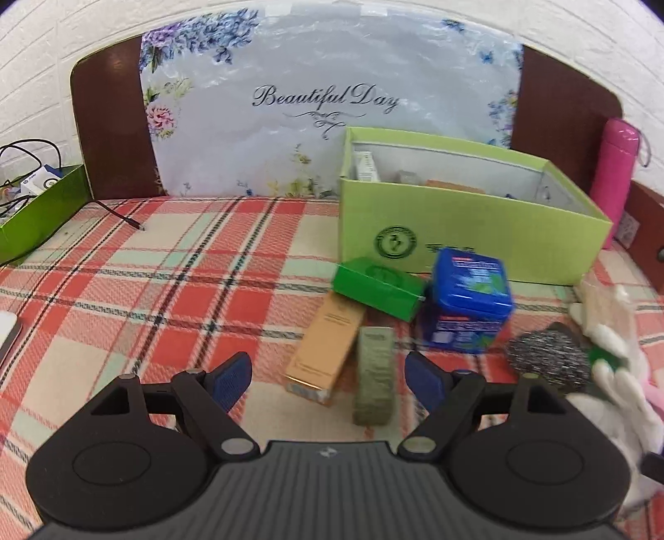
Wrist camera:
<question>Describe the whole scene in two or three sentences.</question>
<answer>A table stands against a white brick wall, with a gripper reaching in from the bottom of the view. Several small cartons, a blue container, a metal scouring ball and a white plush toy lie in front of a large open green box. A pink bottle stands at the right, and a green container with cables sits at the left.</answer>
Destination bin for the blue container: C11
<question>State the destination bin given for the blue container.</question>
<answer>Bin C11</answer>
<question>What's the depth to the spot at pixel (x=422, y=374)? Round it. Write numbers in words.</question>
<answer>twelve centimetres</answer>
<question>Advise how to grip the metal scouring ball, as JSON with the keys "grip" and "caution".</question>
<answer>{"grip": "close the jaws gently around its middle", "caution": "it is springy and its strands may snag, so avoid crushing or dragging it"}</answer>
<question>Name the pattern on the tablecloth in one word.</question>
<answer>Plaid</answer>
